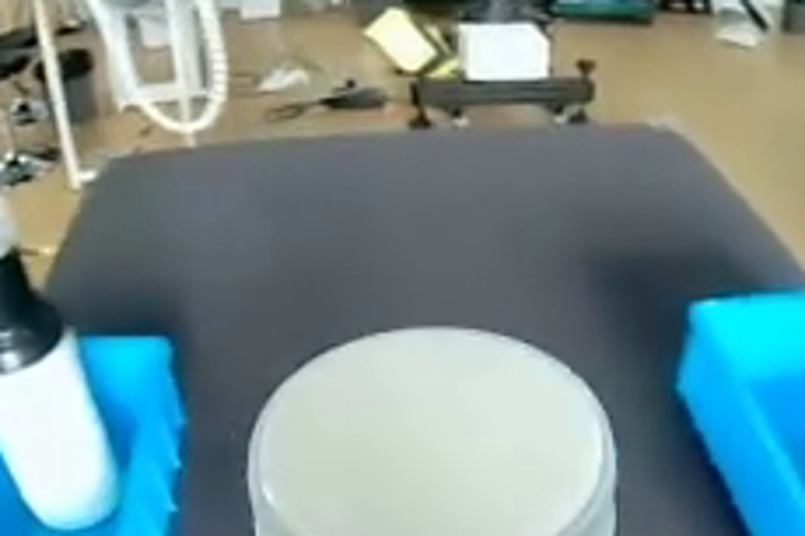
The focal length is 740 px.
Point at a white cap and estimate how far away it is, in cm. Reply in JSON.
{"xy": [432, 467], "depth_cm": 7.8}
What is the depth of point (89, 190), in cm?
70.2
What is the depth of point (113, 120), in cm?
265.2
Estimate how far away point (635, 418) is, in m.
0.487
